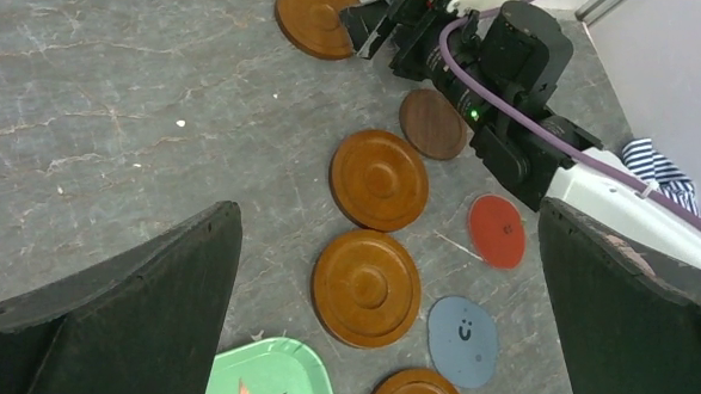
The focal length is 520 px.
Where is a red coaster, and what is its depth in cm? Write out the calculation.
Location: (496, 225)
Endpoints: (496, 196), (496, 266)
Span in pixels = 266 - 196 = 70 px
True span ~ 8.2 cm
Distance = focal length * true span / span in pixels = 520 * 8.2 / 70 = 60.9 cm
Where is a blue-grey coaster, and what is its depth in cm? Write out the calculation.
Location: (461, 324)
Endpoints: (462, 297), (462, 387)
Span in pixels = 387 - 297 = 90 px
True span ~ 8.4 cm
Distance = focal length * true span / span in pixels = 520 * 8.4 / 90 = 48.5 cm
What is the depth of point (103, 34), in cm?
47.4
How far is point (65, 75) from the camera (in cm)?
44.4
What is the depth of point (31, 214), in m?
0.394
